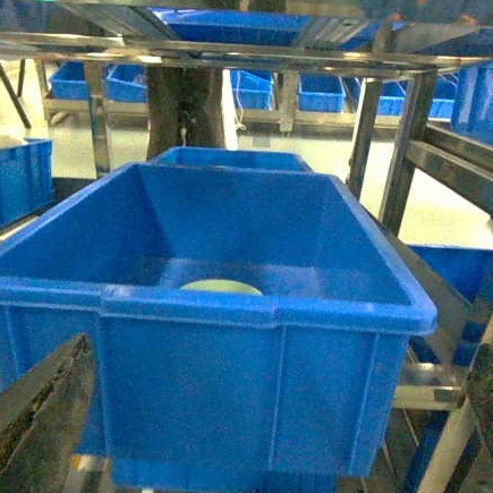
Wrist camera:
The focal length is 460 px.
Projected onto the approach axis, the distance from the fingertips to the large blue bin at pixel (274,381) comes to 6.6in.
